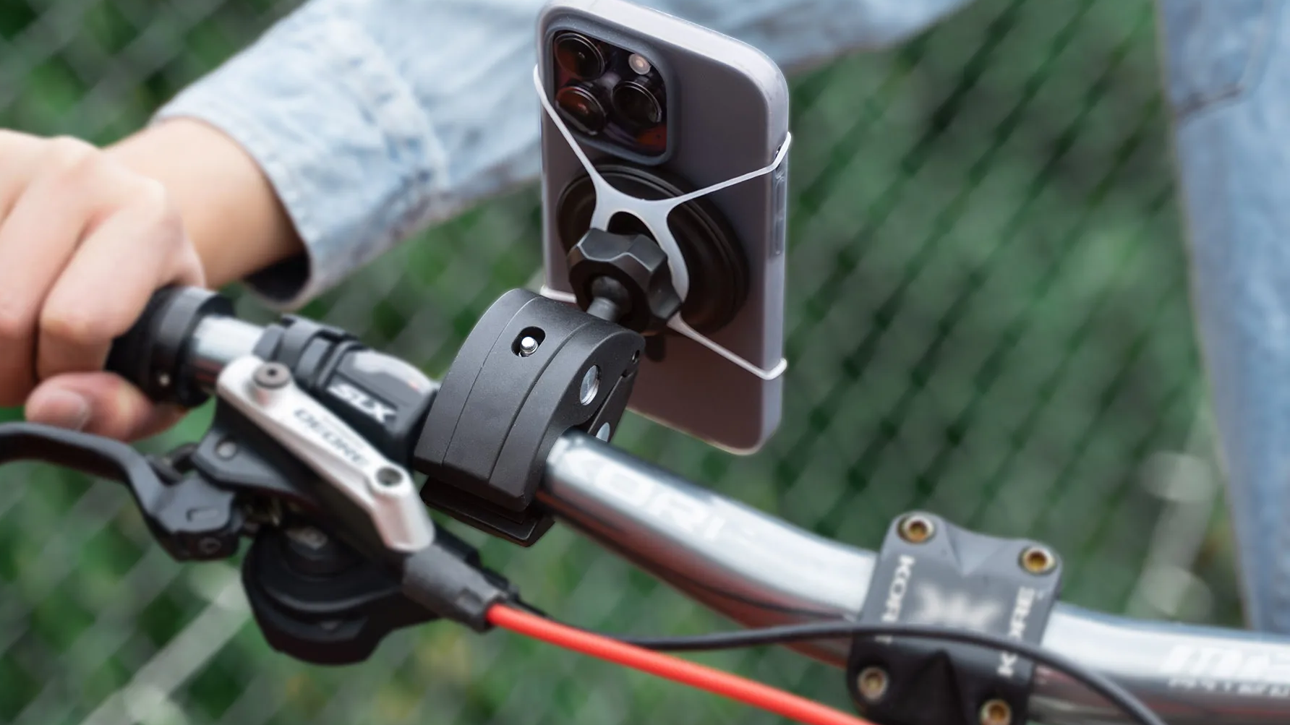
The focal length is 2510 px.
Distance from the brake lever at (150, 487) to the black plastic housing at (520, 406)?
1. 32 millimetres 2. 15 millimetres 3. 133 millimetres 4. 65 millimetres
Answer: 3
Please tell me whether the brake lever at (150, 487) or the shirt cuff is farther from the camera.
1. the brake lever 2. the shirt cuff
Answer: 2
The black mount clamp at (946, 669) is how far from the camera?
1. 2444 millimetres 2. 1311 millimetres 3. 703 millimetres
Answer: 3
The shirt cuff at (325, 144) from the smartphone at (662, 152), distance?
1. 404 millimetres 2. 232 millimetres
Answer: 2
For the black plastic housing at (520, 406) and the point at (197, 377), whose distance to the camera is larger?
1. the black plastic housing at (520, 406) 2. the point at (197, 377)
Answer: 2
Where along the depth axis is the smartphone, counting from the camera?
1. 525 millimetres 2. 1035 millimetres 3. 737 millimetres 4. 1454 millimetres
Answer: 3
